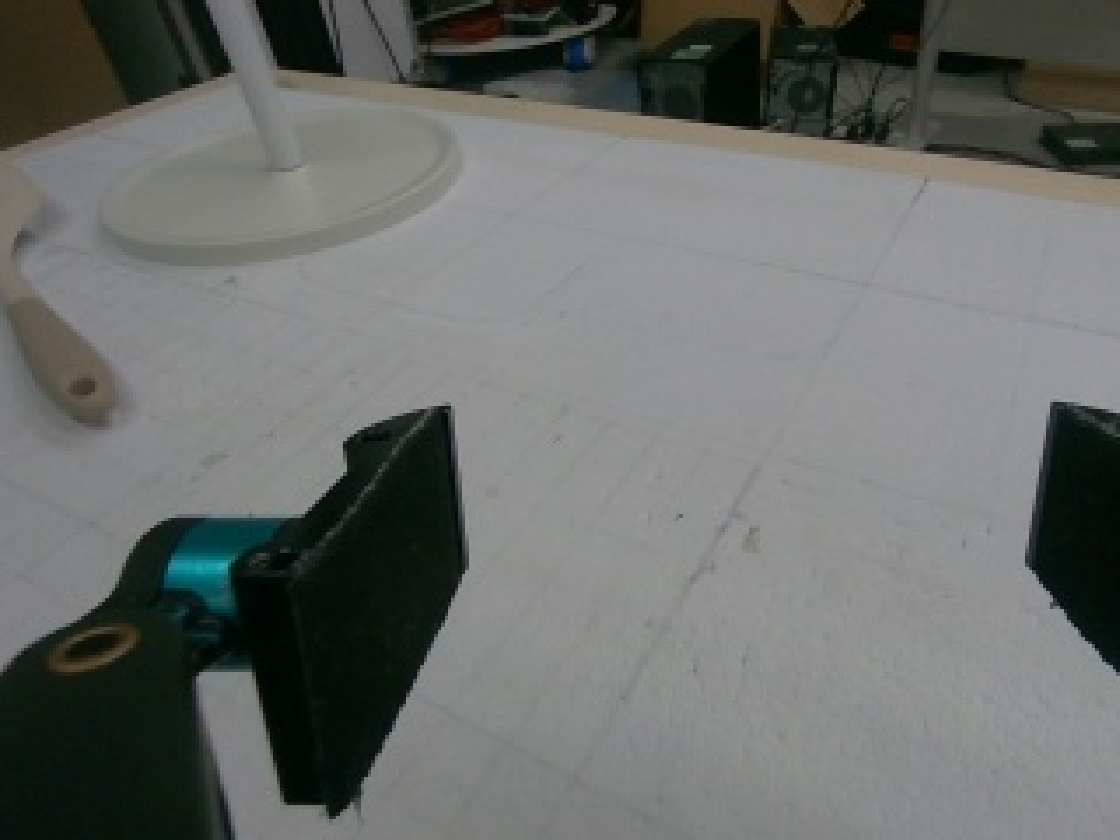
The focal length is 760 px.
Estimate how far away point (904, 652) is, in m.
0.21
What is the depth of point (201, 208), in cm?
42.8
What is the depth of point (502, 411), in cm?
29.2
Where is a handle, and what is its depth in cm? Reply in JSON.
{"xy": [71, 376], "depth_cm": 29.7}
